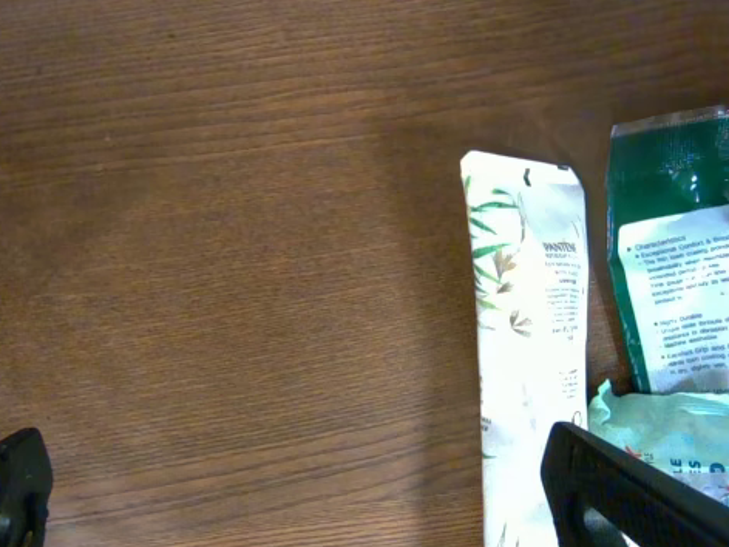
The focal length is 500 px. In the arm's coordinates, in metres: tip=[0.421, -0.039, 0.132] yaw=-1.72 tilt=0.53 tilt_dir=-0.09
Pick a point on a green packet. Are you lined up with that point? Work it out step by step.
Green packet: at (701, 161)
Going straight down, the gripper lands at: (307, 371)
Gap right in the picture ≈ 0.176 m
Gap up in the picture ≈ 0.097 m
Picture right, in the arm's axes = (cos(yaw), sin(yaw)) = (cos(-1.72), sin(-1.72)) = (-0.149, -0.989)
Picture up, in the arm's axes = (-sin(yaw), cos(yaw)) = (0.989, -0.149)
Move = gap right · picture right + gap up · picture up = 0.176 · (-0.149, -0.989) + 0.097 · (0.989, -0.149) = (0.070, -0.189) m
New position = tip + move = (0.421, -0.039) + (0.070, -0.189) = (0.491, -0.228) m
Length of the move = √(0.070² + (-0.189)²) = 0.202 m
Lined up (within 0.02 m)? 0.202 ≥ 0.02, so no
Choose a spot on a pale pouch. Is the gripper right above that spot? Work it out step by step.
Pale pouch: at (522, 192)
Going straight down, the gripper lands at: (307, 371)
Gap right in the picture ≈ 0.088 m
Gap up in the picture ≈ 0.077 m
Picture right, in the arm's axes = (cos(yaw), sin(yaw)) = (cos(-1.72), sin(-1.72)) = (-0.149, -0.989)
Picture up, in the arm's axes = (-sin(yaw), cos(yaw)) = (0.989, -0.149)
Move = gap right · picture right + gap up · picture up = 0.088 · (-0.149, -0.989) + 0.077 · (0.989, -0.149) = (0.063, -0.099) m
New position = tip + move = (0.421, -0.039) + (0.063, -0.099) = (0.484, -0.138) m
Length of the move = √(0.063² + (-0.099)²) = 0.117 m
Lined up (within 0.02 m)? 0.117 ≥ 0.02, so no
